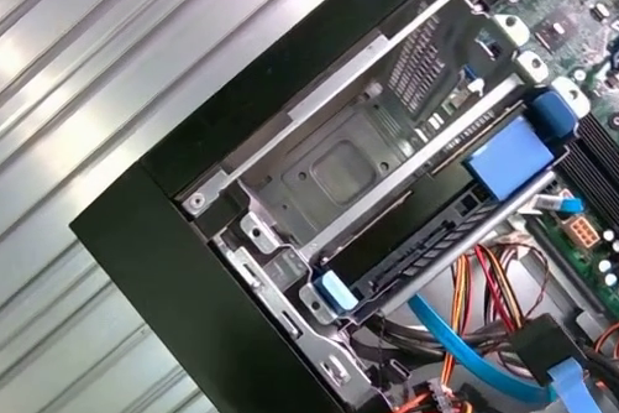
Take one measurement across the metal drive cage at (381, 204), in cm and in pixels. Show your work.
True size ≈ 13.7 cm
Edge pixels: (263, 305), (545, 66)
Size in the image = √((545 - 263)² + (305 - 66)²) = 370 px
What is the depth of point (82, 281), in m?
0.357
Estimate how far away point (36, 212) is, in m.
0.358
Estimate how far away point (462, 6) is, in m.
0.186
